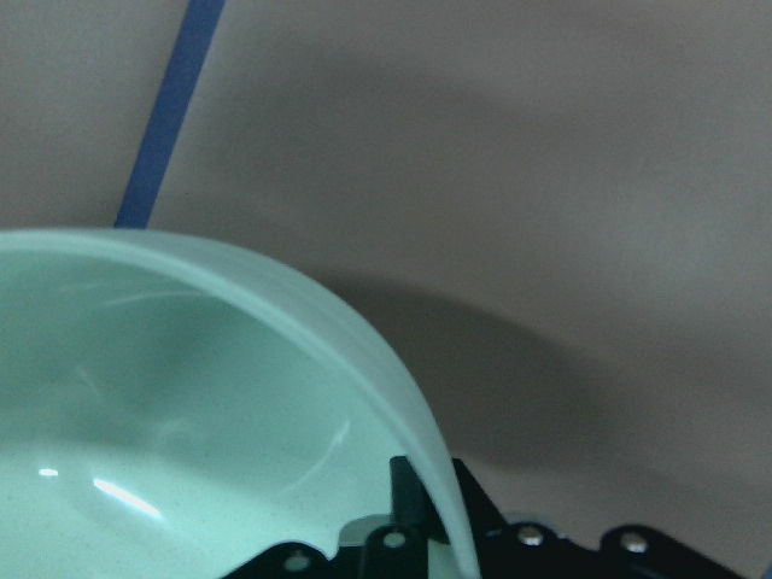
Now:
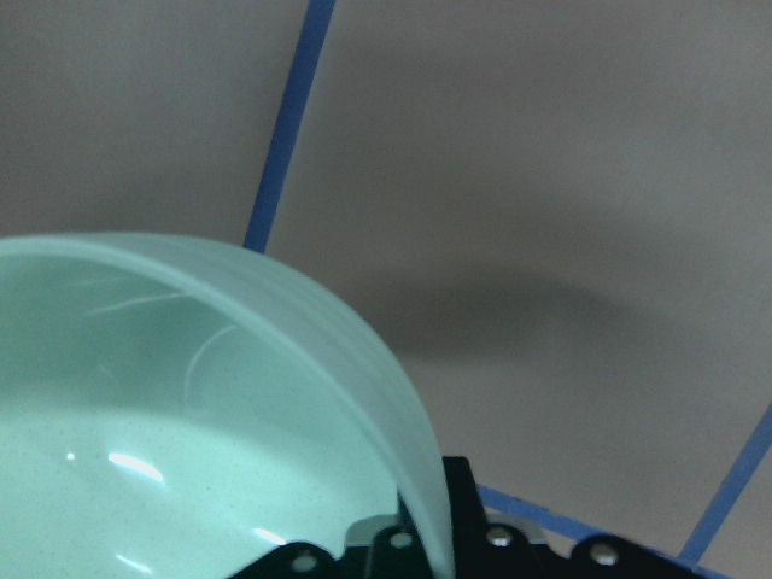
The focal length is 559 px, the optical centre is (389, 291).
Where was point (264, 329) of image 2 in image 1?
moved
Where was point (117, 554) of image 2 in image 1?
out of view
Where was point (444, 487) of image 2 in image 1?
on the gripper
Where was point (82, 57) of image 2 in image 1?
out of view
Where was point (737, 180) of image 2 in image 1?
out of view
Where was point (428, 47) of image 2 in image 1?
out of view
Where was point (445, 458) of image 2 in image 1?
on the gripper
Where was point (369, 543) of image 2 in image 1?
on the gripper
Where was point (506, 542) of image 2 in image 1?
on the gripper
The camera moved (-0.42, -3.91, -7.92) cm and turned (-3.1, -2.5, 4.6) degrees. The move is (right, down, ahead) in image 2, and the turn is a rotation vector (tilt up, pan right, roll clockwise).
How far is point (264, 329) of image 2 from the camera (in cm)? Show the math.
In image 1: it moved, so can't triangulate
Depth by eye: about 12.1 cm
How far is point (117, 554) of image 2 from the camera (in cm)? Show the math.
In image 1: out of view, so can't triangulate
Depth by eye: about 17.8 cm
